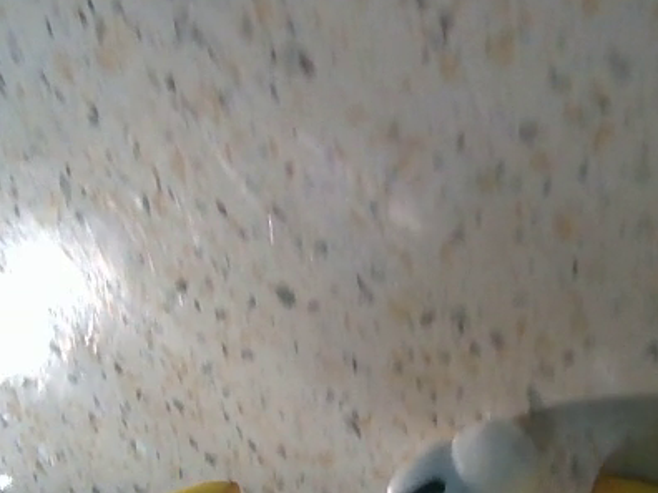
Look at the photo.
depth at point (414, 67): 3 in
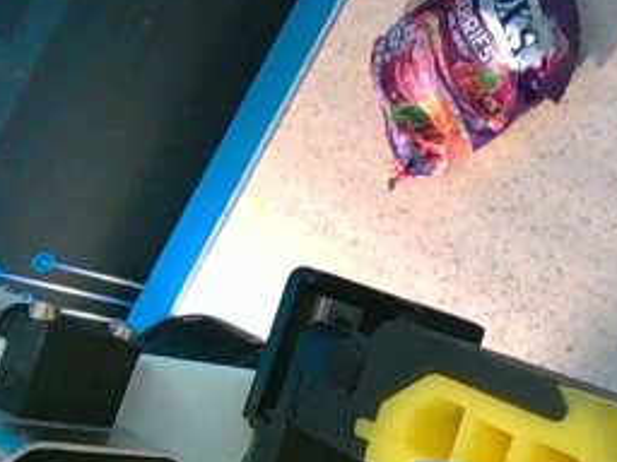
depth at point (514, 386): 6 in
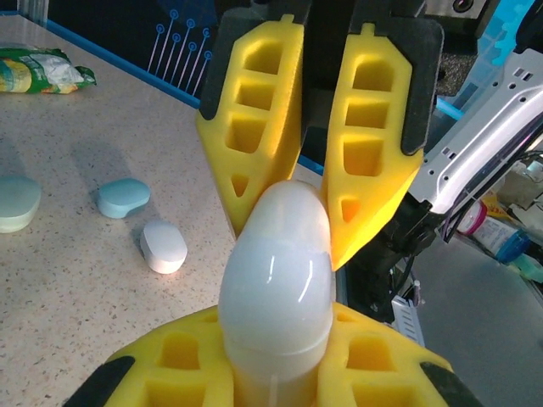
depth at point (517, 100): 14 in
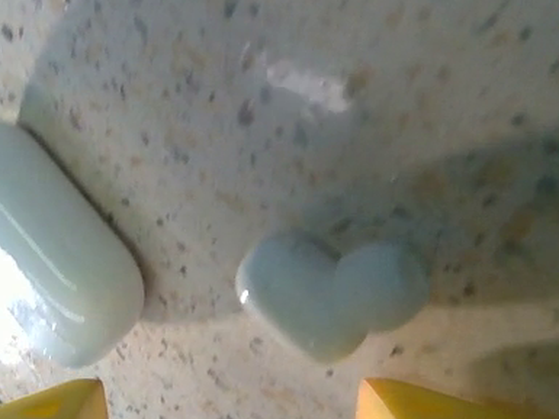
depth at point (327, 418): 4 in
